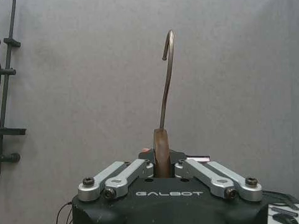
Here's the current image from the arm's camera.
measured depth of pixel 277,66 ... 1.570 m.
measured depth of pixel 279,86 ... 1.561 m.
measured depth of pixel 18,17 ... 1.549 m.
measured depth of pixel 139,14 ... 1.570 m.
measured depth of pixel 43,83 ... 1.527 m.
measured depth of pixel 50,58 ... 1.538 m.
